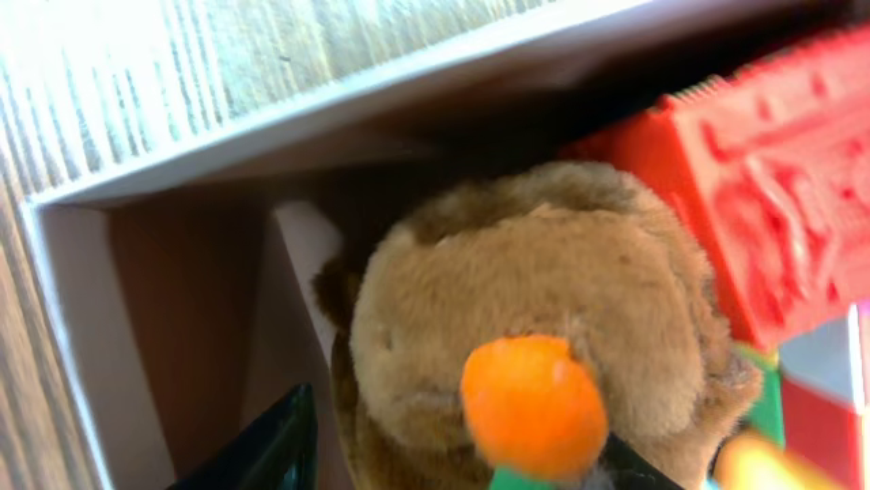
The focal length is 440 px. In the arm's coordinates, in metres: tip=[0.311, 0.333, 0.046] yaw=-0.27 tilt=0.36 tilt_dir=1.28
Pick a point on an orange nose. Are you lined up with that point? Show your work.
Orange nose: at (536, 415)
Spot straight below the gripper: (429, 405)
Error right in the picture ≈ 0.015 m
Error up in the picture ≈ 0.012 m (measured in the arm's xy plane; from this camera angle, the point appears below the landing spot)
Picture right, in the arm's axes = (cos(yaw), sin(yaw)) = (cos(-0.27), sin(-0.27)) = (0.964, -0.267)
Picture up, in the arm's axes = (-sin(yaw), cos(yaw)) = (0.267, 0.964)
Move = error right × picture right + error up × picture up = 0.015 × (0.964, -0.267) + 0.012 × (0.267, 0.964) = (0.018, 0.008) m
Goal = tip + move = (0.311, 0.333) + (0.018, 0.008) = (0.329, 0.341) m
Distance to move = √(0.018² + 0.008²) = 0.01970 m
Lined up (within 0.02 m)? 0.01970 < 0.02, so yes
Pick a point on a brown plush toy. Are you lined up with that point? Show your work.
Brown plush toy: at (551, 252)
Spot straight below the gripper: (429, 405)
Error right in the picture ≈ 0.020 m
Error up in the picture ≈ 0.035 m
Picture right, in the arm's axes = (cos(yaw), sin(yaw)) = (cos(-0.27), sin(-0.27)) = (0.964, -0.267)
Picture up, in the arm's axes = (-sin(yaw), cos(yaw)) = (0.267, 0.964)
Move = error right × picture right + error up × picture up = 0.020 × (0.964, -0.267) + 0.035 × (0.267, 0.964) = (0.029, 0.028) m
Goal = tip + move = (0.311, 0.333) + (0.029, 0.028) = (0.340, 0.361) m
Distance to move = √(0.029² + 0.028²) = 0.040 m
Lined up (within 0.02 m)? 0.040 ≥ 0.02, so no
